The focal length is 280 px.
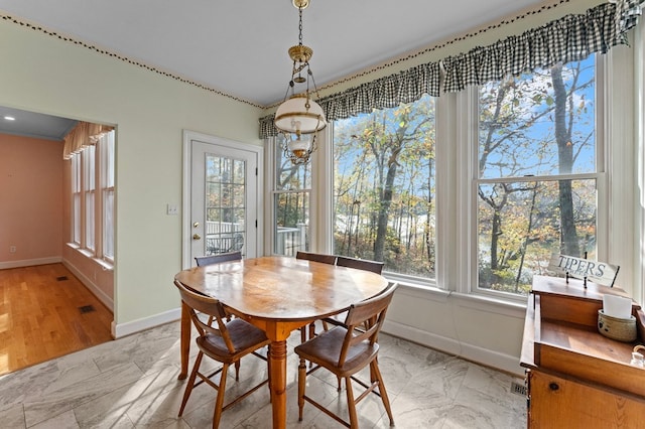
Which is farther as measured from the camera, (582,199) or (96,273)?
(96,273)

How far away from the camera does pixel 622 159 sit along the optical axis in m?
1.75

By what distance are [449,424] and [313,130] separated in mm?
1979

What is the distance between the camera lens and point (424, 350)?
247 cm

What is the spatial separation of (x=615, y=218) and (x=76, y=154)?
6.77 metres

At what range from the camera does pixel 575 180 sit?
196cm

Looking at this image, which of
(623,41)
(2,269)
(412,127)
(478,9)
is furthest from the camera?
(2,269)

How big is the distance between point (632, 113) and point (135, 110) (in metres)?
3.90

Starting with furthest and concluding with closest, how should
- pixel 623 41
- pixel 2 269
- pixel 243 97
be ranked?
pixel 2 269 → pixel 243 97 → pixel 623 41

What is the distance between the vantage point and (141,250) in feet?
9.46

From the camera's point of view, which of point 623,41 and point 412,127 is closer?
point 623,41

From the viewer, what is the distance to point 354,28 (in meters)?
2.26

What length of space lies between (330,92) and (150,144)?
6.56ft

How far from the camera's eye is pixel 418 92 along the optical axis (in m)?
2.48

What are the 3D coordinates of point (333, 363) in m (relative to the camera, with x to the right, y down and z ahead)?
(0.06, 0.77, 1.48)

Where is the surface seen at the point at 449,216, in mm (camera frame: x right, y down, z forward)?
(1092, 13, 2432)

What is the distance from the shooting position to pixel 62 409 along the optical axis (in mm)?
1760

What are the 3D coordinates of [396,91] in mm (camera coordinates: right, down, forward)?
(684, -1141, 2623)

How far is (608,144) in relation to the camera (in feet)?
5.91

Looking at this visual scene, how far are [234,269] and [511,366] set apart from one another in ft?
7.27

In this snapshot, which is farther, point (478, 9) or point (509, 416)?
point (478, 9)

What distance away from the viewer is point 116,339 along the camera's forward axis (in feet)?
8.73

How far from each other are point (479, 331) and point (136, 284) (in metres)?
3.19
